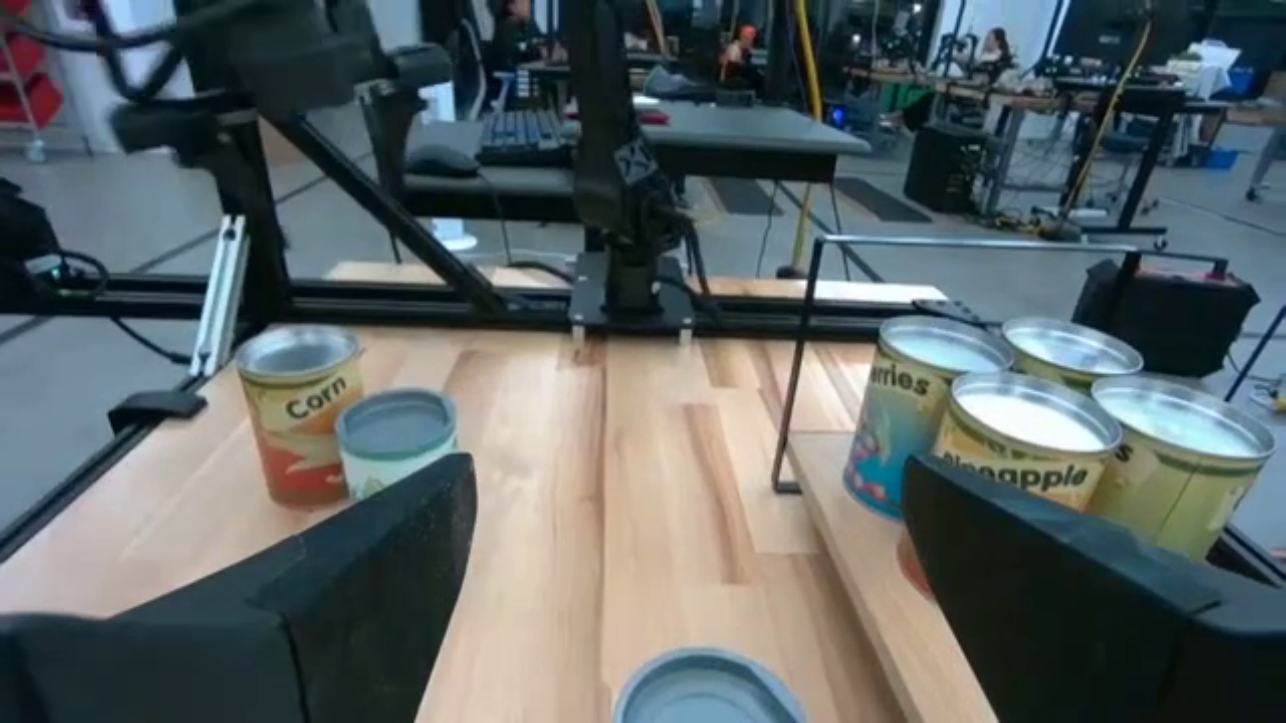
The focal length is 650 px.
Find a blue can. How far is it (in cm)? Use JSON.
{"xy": [931, 350], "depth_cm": 33.5}
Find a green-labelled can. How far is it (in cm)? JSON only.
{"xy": [1069, 354], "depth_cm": 34.0}
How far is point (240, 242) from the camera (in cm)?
58.3
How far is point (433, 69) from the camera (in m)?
0.391
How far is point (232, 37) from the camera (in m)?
0.330
